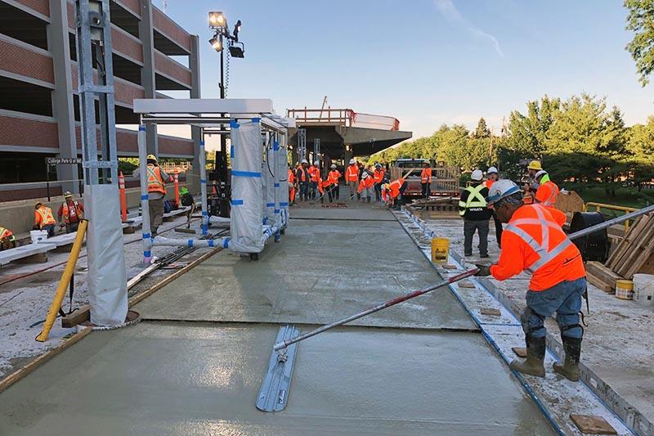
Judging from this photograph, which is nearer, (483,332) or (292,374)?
(292,374)

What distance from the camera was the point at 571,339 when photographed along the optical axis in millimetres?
3553

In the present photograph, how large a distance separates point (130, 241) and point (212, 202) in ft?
7.41

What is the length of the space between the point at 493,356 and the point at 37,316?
485 centimetres

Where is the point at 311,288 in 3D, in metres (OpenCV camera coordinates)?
(-0.22, 0.95, 6.04)

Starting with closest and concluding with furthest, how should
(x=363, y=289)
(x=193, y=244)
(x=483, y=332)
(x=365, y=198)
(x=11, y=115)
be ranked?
1. (x=483, y=332)
2. (x=363, y=289)
3. (x=193, y=244)
4. (x=11, y=115)
5. (x=365, y=198)

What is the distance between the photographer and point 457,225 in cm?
1400

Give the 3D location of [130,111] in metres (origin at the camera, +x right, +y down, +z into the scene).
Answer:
(-10.83, -5.86, 24.64)

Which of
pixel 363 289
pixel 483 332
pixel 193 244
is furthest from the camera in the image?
pixel 193 244

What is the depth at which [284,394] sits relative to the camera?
3.32 m

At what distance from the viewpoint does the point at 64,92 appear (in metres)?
16.8

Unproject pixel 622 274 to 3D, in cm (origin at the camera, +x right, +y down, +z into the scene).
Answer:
(427, 81, 646)

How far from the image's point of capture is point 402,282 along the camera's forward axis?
6379 mm

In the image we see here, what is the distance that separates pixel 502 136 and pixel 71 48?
53015mm

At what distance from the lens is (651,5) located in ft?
80.0

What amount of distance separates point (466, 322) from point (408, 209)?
39.5ft

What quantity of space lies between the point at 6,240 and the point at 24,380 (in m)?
6.10

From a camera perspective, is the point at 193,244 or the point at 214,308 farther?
the point at 193,244

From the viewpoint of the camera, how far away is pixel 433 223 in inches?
569

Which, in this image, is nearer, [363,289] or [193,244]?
[363,289]

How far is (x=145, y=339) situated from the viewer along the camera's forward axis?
433 centimetres

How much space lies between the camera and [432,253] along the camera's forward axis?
759 centimetres

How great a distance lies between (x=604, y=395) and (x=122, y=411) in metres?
3.50
